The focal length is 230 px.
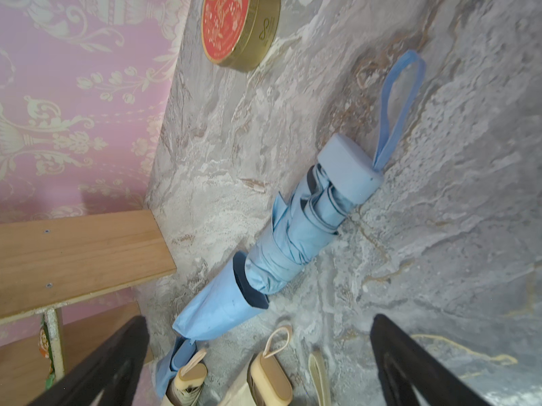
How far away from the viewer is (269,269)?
0.704 ft

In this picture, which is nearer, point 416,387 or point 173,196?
point 416,387

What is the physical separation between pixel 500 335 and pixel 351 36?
0.699 feet

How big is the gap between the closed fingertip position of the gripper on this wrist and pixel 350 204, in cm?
11.0

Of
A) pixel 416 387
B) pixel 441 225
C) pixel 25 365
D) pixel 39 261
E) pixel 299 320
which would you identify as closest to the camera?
pixel 416 387

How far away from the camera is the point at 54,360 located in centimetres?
41.7

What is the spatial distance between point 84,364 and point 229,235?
0.878ft

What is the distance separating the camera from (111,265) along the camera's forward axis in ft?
1.42

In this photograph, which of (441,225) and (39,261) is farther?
(39,261)

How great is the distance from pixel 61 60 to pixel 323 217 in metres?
0.48

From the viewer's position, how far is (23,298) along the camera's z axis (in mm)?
332

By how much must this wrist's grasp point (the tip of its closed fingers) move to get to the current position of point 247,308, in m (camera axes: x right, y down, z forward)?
(-0.021, 0.065, 0.169)

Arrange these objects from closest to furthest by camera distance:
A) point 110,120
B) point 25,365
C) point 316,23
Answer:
1. point 316,23
2. point 110,120
3. point 25,365

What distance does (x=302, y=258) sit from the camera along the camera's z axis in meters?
0.20

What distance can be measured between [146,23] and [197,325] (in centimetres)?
47.1

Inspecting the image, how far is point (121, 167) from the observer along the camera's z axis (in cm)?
55.6

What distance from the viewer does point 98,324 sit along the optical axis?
0.67m

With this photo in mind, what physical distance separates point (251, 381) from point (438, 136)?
0.951ft

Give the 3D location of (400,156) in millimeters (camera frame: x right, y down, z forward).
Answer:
(92, -31, 171)

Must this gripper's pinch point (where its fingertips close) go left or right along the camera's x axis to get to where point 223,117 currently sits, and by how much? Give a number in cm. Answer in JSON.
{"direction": "left", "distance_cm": 6.2}

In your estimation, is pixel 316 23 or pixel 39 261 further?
pixel 39 261

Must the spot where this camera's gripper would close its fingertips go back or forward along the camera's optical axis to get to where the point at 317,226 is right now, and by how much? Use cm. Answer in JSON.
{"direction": "forward", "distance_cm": 7.9}

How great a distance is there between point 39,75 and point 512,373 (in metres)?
0.63

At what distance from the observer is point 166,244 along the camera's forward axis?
1.728 ft

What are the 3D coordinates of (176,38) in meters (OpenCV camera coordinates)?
(-0.182, -0.294, 0.418)

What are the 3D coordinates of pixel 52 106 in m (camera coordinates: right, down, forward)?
(-0.401, -0.164, 0.384)

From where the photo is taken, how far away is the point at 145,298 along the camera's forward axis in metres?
0.70
